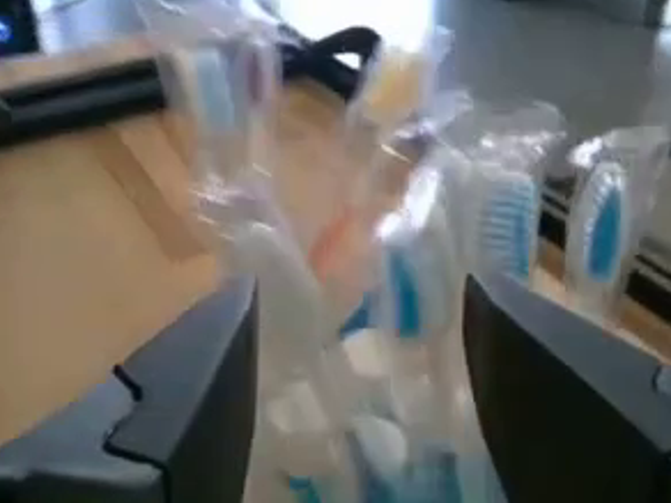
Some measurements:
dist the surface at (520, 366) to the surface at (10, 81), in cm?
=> 62.2
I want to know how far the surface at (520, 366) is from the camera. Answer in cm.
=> 8.8
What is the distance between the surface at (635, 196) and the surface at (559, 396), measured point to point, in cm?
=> 12.7
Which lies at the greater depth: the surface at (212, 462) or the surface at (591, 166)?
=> surface at (591, 166)
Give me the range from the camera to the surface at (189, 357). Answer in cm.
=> 7.7
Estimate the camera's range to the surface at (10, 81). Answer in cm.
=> 61.1
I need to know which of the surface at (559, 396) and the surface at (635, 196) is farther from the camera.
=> surface at (635, 196)
